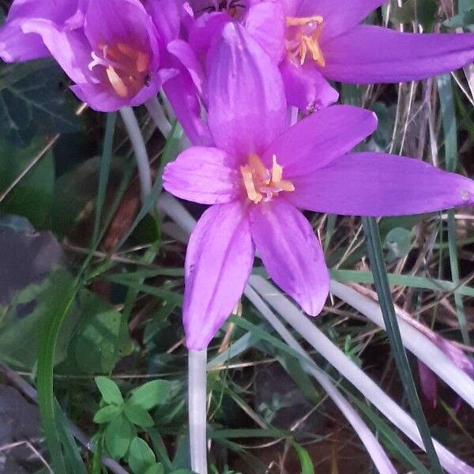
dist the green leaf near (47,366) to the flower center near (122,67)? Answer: Close to 9.8 centimeters.
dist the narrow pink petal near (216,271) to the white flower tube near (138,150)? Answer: Close to 8.0 centimeters.
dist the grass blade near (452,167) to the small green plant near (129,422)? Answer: Close to 14.4 centimeters.
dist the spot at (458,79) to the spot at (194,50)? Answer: Close to 13.0 centimeters.
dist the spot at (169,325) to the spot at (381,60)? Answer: Close to 13.7 centimeters.
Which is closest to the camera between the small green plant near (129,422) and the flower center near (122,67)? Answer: The flower center is the nearer one.
